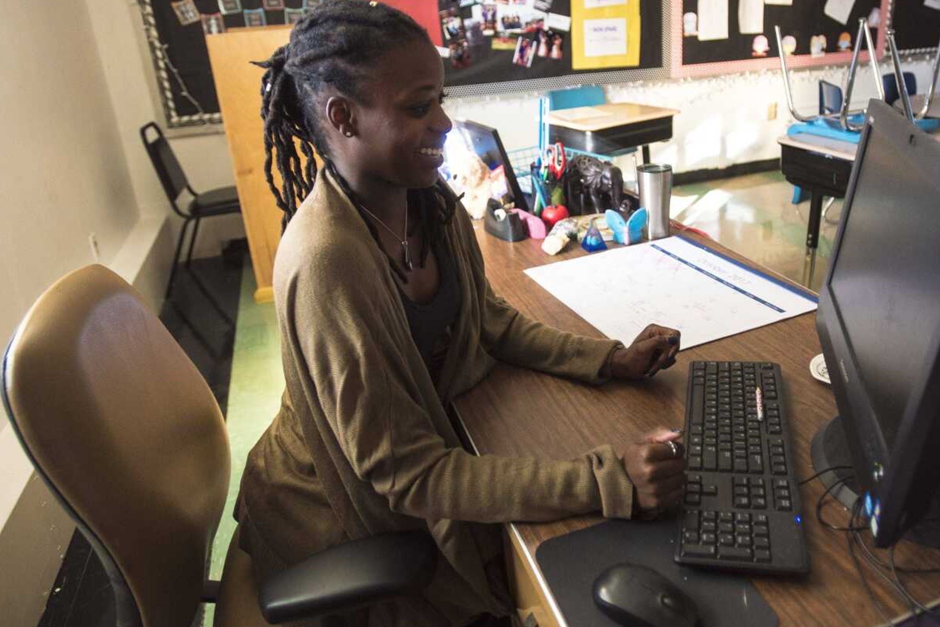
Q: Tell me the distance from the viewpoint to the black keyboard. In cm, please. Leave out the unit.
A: 94.5
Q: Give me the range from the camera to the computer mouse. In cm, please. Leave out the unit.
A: 76.1
